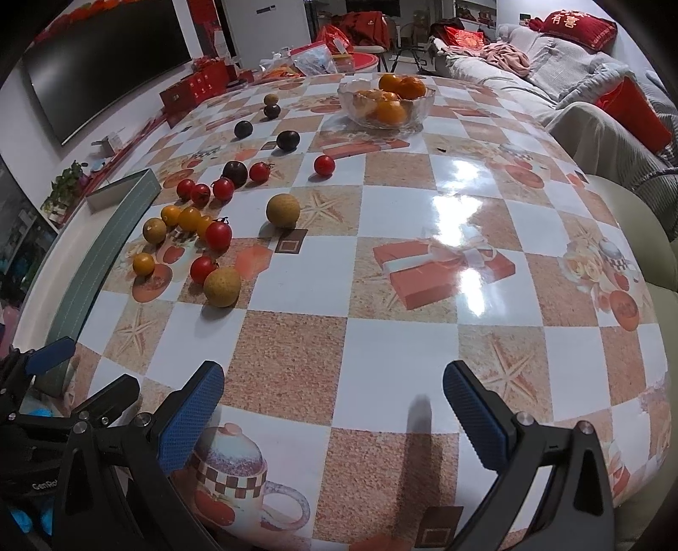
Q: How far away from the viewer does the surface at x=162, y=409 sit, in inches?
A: The depth is 2.7 in.
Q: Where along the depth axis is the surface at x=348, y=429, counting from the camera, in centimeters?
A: Approximately 11.6 cm.
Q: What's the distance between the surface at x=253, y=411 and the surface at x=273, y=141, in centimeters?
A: Approximately 30.1 cm.
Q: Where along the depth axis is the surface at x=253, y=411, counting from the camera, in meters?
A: Depth: 0.125 m.
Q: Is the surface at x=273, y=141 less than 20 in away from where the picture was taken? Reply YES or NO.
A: YES
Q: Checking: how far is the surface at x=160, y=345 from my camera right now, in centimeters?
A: It's about 15.3 cm away.
